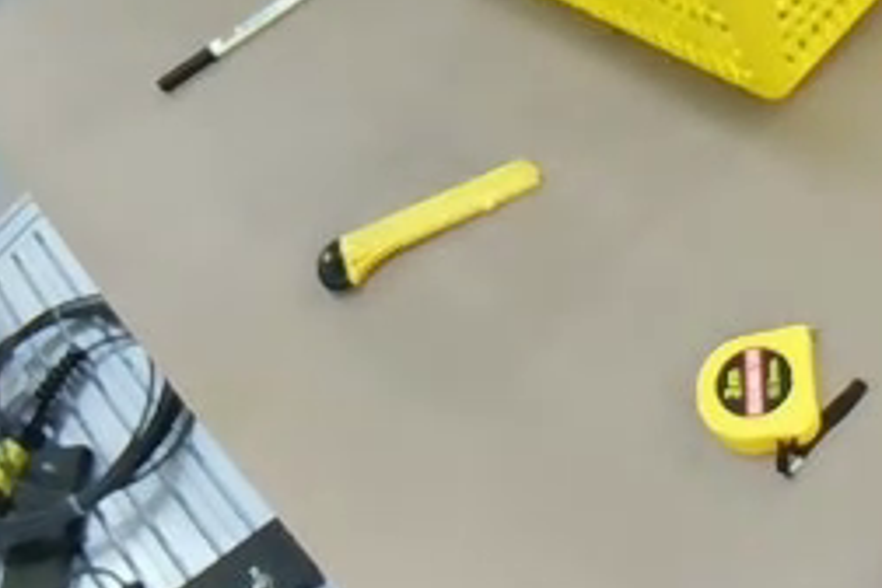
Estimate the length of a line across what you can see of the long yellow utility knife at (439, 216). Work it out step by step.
True size ≈ 14.4 cm
Opposite edges: (319, 277), (535, 169)
Size in pixels = sqrt((535 - 319)^2 + (277 - 169)^2) = 241 px
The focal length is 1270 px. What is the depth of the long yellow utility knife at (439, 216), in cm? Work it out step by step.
Depth = focal length * true size / size in pixels = 1270 * 14.4 / 241 = 75.9 cm
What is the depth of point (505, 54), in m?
0.83
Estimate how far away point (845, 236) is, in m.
0.67
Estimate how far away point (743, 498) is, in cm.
60.0
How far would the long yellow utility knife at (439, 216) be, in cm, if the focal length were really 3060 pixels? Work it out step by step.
Depth = focal length * true size / size in pixels = 3060 * 14.4 / 241 = 182.8 cm
